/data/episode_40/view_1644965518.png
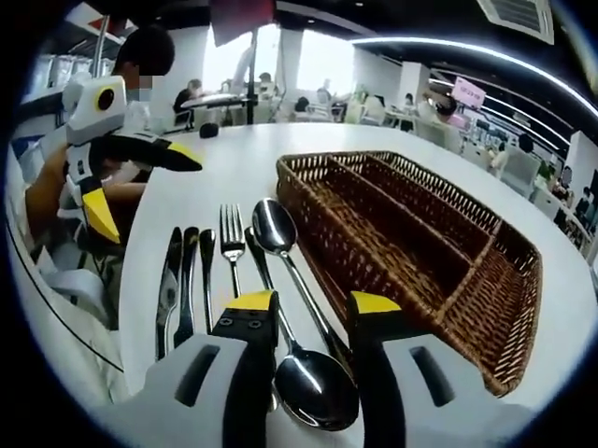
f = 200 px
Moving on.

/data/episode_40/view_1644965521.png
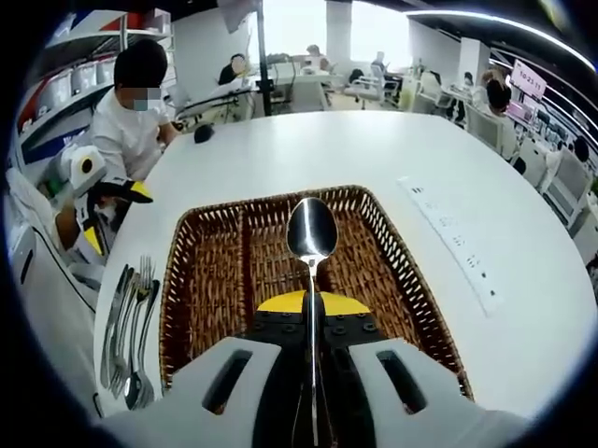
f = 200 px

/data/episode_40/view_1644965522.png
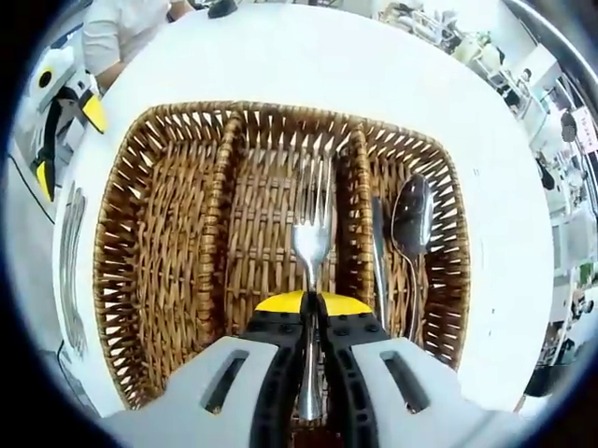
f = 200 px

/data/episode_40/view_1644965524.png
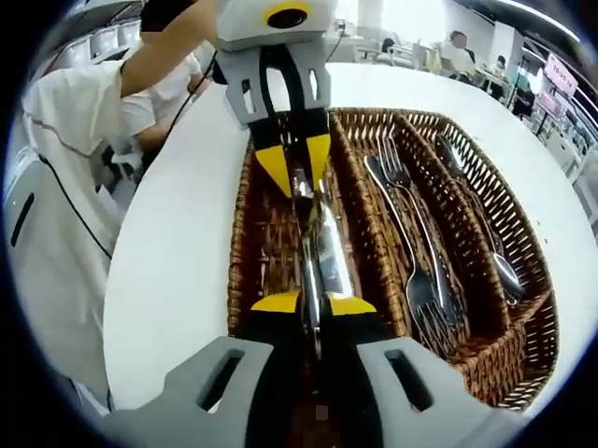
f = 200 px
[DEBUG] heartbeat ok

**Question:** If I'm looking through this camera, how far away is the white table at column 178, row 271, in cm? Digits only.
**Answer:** 14.8

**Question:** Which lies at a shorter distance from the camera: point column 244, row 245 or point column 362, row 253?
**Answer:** point column 244, row 245

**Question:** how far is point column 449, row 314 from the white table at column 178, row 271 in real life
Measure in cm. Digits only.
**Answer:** 23.2

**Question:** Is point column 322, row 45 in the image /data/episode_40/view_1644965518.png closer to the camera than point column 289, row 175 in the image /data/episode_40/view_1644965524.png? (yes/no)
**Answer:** No.

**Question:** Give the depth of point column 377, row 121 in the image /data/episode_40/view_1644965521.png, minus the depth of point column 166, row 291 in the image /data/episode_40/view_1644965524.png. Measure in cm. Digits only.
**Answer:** 46.2

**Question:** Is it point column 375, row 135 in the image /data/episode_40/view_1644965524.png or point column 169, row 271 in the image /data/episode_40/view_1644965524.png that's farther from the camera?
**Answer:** point column 375, row 135 in the image /data/episode_40/view_1644965524.png

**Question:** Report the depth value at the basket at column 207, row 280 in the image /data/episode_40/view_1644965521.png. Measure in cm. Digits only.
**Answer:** 21.0

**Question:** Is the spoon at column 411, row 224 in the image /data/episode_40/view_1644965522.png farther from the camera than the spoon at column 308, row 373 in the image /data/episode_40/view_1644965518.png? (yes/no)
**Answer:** Yes.

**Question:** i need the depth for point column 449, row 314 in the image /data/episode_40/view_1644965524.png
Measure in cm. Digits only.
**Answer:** 10.5

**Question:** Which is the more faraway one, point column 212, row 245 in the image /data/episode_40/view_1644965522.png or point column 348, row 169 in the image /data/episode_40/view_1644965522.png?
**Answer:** point column 348, row 169 in the image /data/episode_40/view_1644965522.png

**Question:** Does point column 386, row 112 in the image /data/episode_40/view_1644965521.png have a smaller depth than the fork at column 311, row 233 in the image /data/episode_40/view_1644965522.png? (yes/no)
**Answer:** No.

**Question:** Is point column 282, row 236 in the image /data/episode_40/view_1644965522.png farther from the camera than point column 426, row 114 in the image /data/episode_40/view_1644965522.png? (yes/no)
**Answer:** No.

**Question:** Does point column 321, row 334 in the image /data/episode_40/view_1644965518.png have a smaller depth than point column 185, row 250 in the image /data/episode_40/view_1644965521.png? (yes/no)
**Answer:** Yes.

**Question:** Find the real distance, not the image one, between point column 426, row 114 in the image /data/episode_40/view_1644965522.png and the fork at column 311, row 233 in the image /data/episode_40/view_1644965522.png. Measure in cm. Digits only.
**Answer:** 22.6

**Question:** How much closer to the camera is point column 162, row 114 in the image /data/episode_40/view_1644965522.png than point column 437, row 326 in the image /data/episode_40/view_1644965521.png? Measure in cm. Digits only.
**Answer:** 2.4

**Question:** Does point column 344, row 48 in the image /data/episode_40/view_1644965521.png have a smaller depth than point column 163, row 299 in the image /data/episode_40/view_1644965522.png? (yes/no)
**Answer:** No.

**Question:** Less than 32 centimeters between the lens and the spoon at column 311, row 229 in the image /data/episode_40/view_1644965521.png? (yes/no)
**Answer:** Yes.

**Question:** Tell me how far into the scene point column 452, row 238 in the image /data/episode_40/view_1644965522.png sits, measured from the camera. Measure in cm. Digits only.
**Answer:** 12.1

